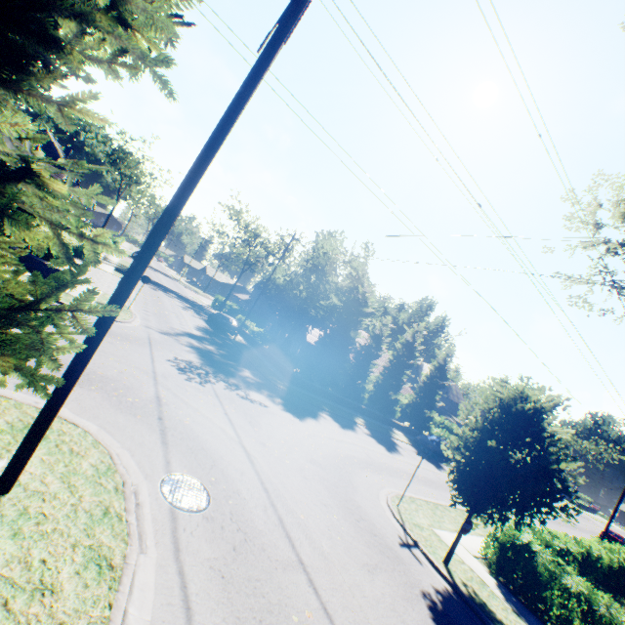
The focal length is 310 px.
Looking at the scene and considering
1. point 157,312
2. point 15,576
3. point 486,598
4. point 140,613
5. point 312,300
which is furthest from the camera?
point 312,300

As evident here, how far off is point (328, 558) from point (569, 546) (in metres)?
14.1

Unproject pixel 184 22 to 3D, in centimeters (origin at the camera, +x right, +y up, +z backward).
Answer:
(-147, 330, -357)

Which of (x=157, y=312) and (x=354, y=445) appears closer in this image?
(x=354, y=445)

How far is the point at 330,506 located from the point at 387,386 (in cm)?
2341

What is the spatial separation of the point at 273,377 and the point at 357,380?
985 centimetres

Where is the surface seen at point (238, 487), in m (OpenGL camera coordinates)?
(-1.85, -4.39, -7.82)

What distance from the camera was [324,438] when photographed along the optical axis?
15672mm

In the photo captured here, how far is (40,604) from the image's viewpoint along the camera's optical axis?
3521mm

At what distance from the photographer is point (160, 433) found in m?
8.26

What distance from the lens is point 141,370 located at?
11.5m

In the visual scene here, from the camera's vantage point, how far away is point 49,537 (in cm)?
425

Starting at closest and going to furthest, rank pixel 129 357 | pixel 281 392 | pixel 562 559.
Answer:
1. pixel 129 357
2. pixel 562 559
3. pixel 281 392

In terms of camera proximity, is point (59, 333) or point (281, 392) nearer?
point (59, 333)

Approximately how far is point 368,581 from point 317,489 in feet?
10.3

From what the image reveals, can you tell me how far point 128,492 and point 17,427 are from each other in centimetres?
239

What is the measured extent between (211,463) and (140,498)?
2.47 metres

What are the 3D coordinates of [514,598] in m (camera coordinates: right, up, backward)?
(6.49, -9.19, -10.05)

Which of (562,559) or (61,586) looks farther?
(562,559)

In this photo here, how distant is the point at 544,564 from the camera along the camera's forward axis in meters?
9.96

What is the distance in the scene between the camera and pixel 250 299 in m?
66.9

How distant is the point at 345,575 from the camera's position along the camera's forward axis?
688 cm

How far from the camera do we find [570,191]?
16094 mm
